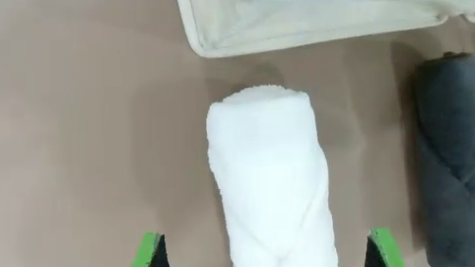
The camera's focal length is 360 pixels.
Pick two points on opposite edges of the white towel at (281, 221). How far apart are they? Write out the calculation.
Actual size ≈ 7.7 cm
Edge pixels: (227, 232), (331, 213)
Apparent size = √((331 − 227)² + (232 − 213)²) = 106 px
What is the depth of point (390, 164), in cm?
34.0
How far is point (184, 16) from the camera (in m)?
0.272
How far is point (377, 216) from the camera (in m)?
0.339
